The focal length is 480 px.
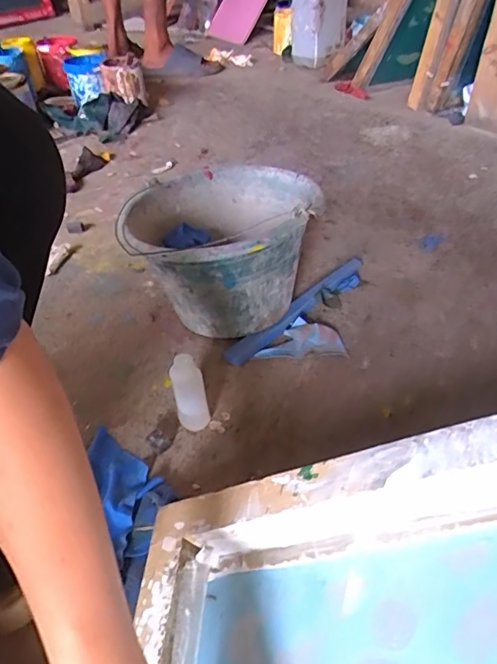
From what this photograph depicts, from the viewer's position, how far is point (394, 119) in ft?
4.069

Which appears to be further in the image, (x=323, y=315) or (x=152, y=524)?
(x=323, y=315)

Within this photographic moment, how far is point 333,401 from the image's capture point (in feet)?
1.895

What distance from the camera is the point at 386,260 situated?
0.767m

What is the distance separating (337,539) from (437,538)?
0.074 metres

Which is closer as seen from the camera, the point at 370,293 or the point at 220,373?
the point at 220,373

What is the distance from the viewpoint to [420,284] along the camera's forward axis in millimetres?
722

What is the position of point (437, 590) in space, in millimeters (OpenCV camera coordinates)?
(119, 162, 304)

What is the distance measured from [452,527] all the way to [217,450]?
260 mm

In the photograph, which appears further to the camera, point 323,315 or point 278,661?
point 323,315

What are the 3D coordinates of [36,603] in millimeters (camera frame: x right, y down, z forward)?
(-109, 139, 247)

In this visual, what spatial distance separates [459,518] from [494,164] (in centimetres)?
94.1

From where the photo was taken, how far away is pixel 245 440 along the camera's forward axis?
534 millimetres

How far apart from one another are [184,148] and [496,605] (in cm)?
110.4

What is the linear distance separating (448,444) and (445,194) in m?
0.752

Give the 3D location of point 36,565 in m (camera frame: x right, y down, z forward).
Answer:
(-0.106, 0.117, 0.243)

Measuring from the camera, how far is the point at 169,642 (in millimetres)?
349

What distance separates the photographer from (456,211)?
0.887 m

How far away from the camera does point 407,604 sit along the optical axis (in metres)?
0.308

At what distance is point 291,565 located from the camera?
371 millimetres

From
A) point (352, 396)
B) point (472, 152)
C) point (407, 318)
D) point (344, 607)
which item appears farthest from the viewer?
point (472, 152)

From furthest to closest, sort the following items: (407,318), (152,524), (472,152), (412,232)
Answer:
(472,152), (412,232), (407,318), (152,524)

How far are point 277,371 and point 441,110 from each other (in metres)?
1.056
